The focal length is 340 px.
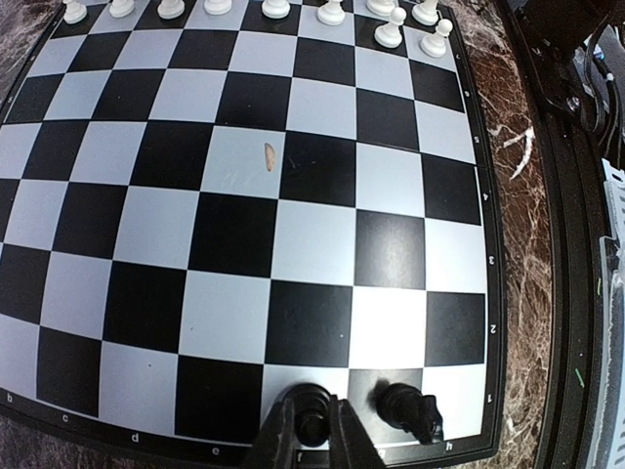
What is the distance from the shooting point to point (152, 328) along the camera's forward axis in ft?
0.368

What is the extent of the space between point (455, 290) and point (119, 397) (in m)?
0.142

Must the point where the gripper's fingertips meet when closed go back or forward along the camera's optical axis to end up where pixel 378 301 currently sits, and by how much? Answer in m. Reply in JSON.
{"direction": "forward", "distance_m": 0.034}

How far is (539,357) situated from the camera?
146 mm

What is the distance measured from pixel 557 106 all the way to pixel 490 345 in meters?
0.192

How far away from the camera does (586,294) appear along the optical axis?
6.34 inches

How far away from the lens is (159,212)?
0.124 meters

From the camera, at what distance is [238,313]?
0.388 ft

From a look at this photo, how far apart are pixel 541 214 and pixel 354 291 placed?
0.138 metres

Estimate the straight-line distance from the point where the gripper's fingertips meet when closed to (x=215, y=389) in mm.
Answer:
39

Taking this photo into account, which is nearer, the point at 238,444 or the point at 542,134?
the point at 238,444

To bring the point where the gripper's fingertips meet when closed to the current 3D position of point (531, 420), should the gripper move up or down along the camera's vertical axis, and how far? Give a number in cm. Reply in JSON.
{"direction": "down", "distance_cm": 4.8}

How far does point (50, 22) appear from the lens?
0.478 ft

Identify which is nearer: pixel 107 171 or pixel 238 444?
pixel 238 444

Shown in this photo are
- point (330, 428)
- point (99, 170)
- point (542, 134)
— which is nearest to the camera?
point (330, 428)

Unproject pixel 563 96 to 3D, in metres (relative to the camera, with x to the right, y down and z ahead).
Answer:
(0.208, -0.112, 0.196)

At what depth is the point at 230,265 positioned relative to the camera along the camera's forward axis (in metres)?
0.122

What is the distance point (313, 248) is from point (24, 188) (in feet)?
0.451

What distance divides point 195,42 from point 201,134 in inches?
2.38

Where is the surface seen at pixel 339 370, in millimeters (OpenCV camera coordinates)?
(13, 50, 117)

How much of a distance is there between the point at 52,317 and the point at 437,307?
0.158 m

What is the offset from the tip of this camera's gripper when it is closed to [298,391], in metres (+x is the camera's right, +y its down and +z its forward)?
(-0.004, -0.006, 0.003)

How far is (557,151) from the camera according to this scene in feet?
0.616

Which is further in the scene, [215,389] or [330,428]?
[215,389]

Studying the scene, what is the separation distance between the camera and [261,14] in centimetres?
16.0

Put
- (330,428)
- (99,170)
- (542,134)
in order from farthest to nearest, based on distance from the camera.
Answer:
1. (542,134)
2. (99,170)
3. (330,428)

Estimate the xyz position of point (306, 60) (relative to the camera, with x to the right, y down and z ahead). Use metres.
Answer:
(0.001, -0.089, 0.154)
